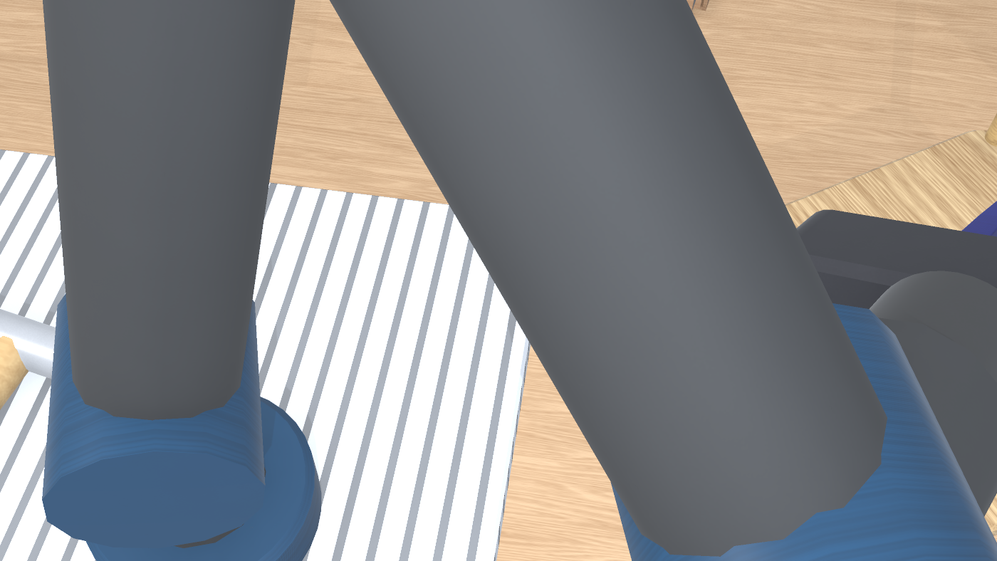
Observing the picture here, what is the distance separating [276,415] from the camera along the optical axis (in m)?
0.530

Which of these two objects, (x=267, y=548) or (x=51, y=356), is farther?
(x=51, y=356)

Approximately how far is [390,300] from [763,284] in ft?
1.374

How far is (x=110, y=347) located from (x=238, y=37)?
0.144m

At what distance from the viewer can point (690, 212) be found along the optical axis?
0.205 metres

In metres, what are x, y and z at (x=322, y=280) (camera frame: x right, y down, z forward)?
(-0.104, 0.000, 0.624)

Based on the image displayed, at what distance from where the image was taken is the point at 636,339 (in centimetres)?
21.3

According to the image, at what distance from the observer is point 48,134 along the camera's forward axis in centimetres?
196.6

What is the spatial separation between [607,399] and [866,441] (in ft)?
0.190

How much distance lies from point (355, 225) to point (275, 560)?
0.230 metres

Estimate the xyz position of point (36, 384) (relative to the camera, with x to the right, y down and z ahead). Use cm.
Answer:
(-25.4, 5.7, 58.0)

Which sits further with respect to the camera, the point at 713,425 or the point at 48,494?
the point at 48,494

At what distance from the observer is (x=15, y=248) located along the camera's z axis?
63.6 centimetres

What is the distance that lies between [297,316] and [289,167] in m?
1.360

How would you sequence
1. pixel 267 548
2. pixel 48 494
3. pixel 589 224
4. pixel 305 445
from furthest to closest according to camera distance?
pixel 305 445 → pixel 267 548 → pixel 48 494 → pixel 589 224

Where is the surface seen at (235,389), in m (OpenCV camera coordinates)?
(-0.106, 0.044, 0.423)

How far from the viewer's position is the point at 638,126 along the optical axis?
0.200m

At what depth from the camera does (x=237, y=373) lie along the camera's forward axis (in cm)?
41.4

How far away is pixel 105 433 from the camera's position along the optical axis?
1.285ft

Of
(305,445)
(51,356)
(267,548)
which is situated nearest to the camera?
(267,548)

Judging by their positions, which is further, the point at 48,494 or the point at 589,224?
the point at 48,494

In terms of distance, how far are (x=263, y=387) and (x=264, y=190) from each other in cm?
26.5

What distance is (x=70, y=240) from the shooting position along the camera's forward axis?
33.5 cm
